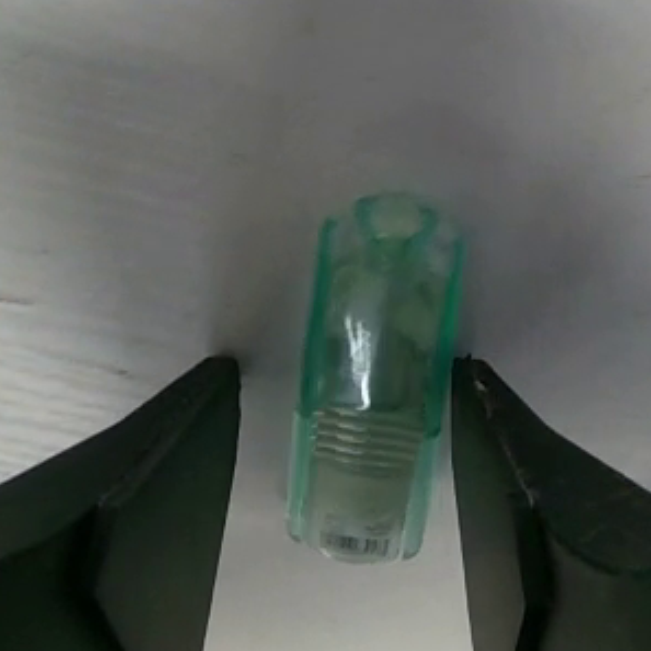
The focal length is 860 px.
Width of the pale green marker please. -> about 0.024 m
For the log: distance between the pale green marker at (386, 310) and the white table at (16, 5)? -> about 0.065 m
Pick the farther one: the pale green marker or the white table. -> the pale green marker
